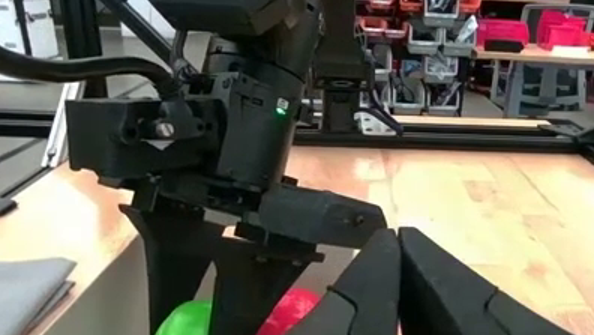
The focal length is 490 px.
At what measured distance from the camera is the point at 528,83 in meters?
2.61

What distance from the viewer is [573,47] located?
2.16 m

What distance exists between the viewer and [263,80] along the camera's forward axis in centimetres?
25.0

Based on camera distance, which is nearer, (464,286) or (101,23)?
(464,286)

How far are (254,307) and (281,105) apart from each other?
0.10 metres

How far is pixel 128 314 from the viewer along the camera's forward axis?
0.996 ft

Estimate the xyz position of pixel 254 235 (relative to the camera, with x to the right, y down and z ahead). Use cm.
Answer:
(-1.9, 3.0, 22.2)

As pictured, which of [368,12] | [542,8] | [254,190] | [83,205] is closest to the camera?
[254,190]

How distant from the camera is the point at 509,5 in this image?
314.1 centimetres

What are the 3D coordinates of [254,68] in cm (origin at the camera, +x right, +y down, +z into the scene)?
(-2.1, -5.0, 24.9)

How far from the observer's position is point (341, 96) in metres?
0.69

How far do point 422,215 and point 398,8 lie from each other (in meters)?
1.70

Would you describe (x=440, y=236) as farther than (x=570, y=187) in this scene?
No

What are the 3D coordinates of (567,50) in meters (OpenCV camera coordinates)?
(1.243, -0.538, 2.106)

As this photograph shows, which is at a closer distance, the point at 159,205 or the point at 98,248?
the point at 159,205

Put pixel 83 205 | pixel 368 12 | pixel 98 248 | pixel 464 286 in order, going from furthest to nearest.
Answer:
1. pixel 368 12
2. pixel 83 205
3. pixel 98 248
4. pixel 464 286

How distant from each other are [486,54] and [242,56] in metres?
2.03

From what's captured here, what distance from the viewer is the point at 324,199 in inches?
7.61

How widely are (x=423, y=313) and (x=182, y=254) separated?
219 mm

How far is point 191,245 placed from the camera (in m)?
0.28

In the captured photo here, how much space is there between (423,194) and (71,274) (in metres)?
0.36

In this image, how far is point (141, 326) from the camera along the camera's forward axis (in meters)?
0.32

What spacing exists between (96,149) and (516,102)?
2611 mm
